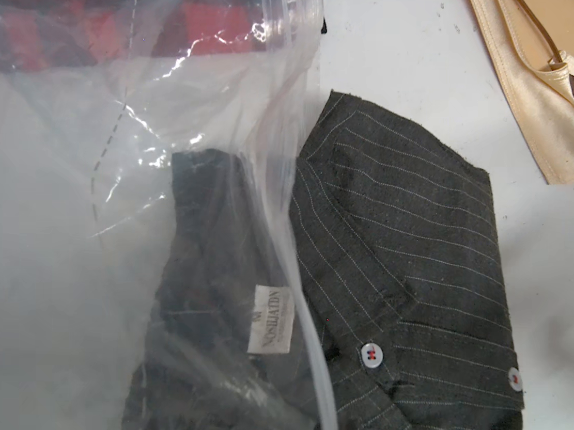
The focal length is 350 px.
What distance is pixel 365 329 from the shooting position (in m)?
0.175

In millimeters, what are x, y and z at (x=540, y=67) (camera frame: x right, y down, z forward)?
(213, -116, 274)

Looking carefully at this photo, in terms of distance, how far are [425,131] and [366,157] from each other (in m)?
0.060

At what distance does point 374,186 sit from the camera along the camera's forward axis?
0.667 feet

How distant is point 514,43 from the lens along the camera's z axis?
0.273 m

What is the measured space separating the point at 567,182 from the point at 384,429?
23.0 centimetres

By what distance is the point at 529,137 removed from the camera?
26.2 centimetres

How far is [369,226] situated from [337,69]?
5.08 inches

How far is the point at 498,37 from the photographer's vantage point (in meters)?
0.287

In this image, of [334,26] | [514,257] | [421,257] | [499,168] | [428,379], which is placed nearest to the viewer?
[428,379]

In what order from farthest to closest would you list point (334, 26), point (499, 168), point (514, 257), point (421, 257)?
point (334, 26)
point (499, 168)
point (514, 257)
point (421, 257)

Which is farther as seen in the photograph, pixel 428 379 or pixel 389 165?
pixel 389 165

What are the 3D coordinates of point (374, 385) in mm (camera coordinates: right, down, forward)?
(44, 80, 165)

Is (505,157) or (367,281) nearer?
(367,281)

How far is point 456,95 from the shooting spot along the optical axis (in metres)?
0.270

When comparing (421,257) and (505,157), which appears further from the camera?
(505,157)

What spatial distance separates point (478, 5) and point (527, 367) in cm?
28.2

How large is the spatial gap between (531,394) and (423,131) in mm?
175

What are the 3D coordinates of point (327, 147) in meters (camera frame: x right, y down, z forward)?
(0.026, -0.038, 0.211)

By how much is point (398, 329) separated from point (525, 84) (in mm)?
230

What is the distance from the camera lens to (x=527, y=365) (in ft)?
0.657

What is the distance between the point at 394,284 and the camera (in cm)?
18.4

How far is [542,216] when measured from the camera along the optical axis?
240 millimetres
